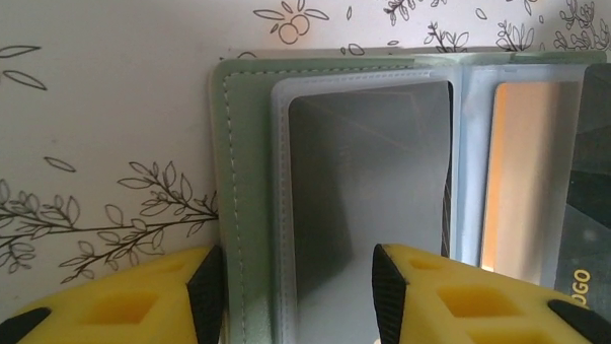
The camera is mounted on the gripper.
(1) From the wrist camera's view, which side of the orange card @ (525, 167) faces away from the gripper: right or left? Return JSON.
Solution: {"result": "right"}
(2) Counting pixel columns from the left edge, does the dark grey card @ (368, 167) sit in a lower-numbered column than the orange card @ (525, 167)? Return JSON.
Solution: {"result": "yes"}
